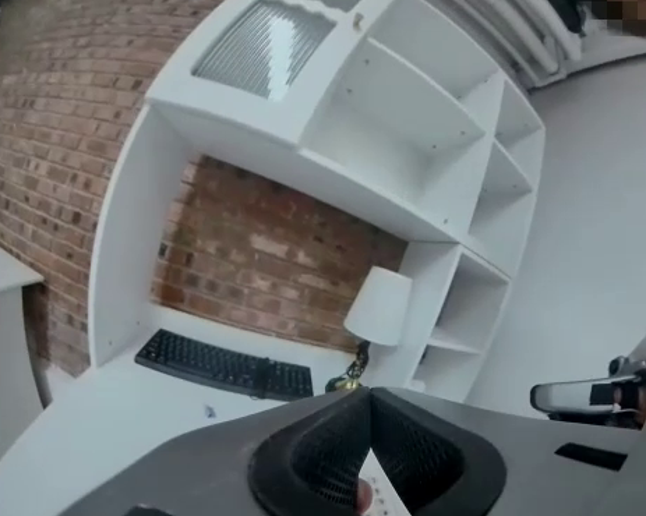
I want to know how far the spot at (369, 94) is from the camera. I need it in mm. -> ~530 millimeters
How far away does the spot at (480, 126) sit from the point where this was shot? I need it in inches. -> ~17.1 inches
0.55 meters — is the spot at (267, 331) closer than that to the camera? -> no
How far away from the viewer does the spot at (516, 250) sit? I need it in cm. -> ~51.8 centimeters
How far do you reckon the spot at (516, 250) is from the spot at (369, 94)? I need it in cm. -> ~66.8 centimeters
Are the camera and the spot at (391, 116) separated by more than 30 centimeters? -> yes
